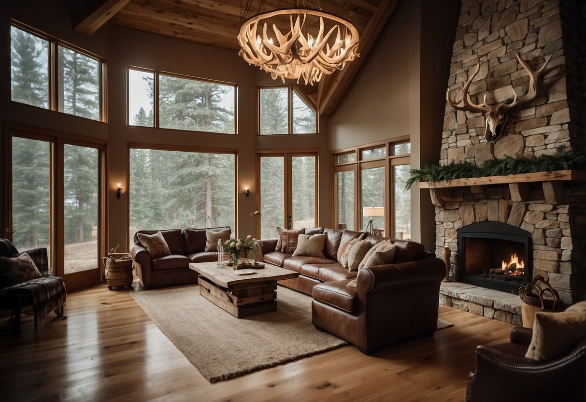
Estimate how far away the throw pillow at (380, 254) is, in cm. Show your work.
Edge pixels: (362, 267), (395, 245)
Physical size ~ 38.7 cm
Size in pixels = sqrt((395 - 362)**2 + (267 - 245)**2) = 40 px
Focal length ~ 380 px
Distance = focal length * physical size / size in pixels = 380 * 38.7 / 40 = 367.7 cm
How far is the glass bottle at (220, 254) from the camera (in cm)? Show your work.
Edge pixels: (220, 239), (220, 266)
Physical size ~ 38.2 cm
Size in pixels = 266 - 239 = 27 px
Distance = focal length * physical size / size in pixels = 380 * 38.2 / 27 = 537.6 cm
